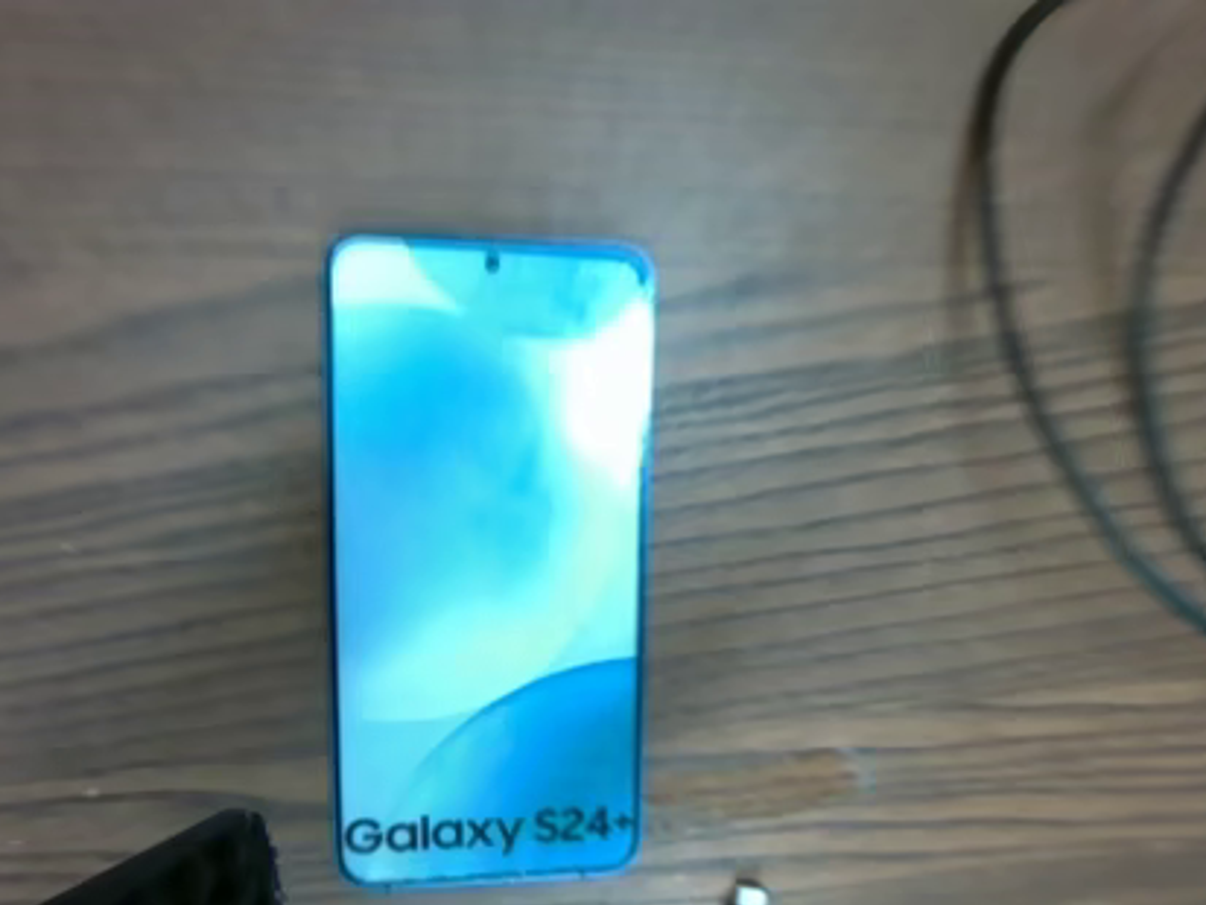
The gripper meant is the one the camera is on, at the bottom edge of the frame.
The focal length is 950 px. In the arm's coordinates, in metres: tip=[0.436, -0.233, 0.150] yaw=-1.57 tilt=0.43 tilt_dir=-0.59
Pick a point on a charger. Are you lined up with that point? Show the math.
Charger: pixel (1154, 436)
Going straight down, the gripper lands at: (587, 604)
Error right in the image ≈ 0.165 m
Error up in the image ≈ 0.043 m
Image right, in the arm's axes = (cos(yaw), sin(yaw)) = (cos(-1.57), sin(-1.57)) = (0.001, -1.000)
Image up, in the arm's axes = (-sin(yaw), cos(yaw)) = (1.000, 0.001)
Move = error right × image right + error up × image up = 0.165 × (0.001, -1.000) + 0.043 × (1.000, 0.001) = (0.043, -0.165) m
Target = tip + move = (0.436, -0.233) + (0.043, -0.165) = (0.479, -0.398) m
Distance to move = √(0.043² + (-0.165)²) = 0.171 m
Lined up (within 0.02 m)? 0.171 ≥ 0.02, so no
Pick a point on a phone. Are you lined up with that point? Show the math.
Phone: pixel (494, 556)
Going straight down, the gripper lands at: (587, 604)
Error right in the image ≈ -0.022 m
Error up in the image ≈ 0.012 m
Image right, in the arm's axes = (cos(yaw), sin(yaw)) = (cos(-1.57), sin(-1.57)) = (0.001, -1.000)
Image up, in the arm's axes = (-sin(yaw), cos(yaw)) = (1.000, 0.001)
Move = error right × image right + error up × image up = -0.022 × (0.001, -1.000) + 0.012 × (1.000, 0.001) = (0.012, 0.022) m
Target = tip + move = (0.436, -0.233) + (0.012, 0.022) = (0.448, -0.211) m
Distance to move = √(0.012² + 0.022²) = 0.025 m
Lined up (within 0.02 m)? 0.025 ≥ 0.02, so no
